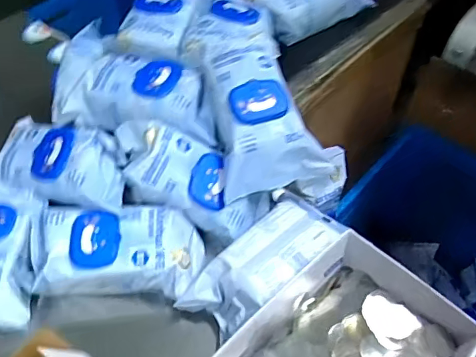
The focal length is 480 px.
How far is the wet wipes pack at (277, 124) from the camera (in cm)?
71.2
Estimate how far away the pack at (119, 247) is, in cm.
66.2
